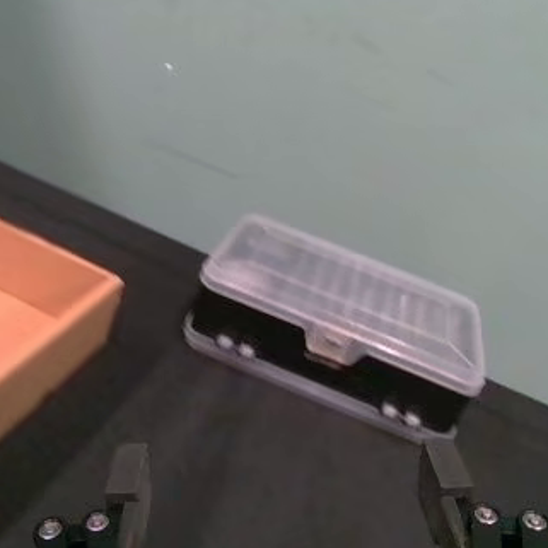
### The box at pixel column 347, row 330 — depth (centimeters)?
Depth: 34.8cm.

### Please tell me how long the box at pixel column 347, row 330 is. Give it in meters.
It comes to about 0.154m.

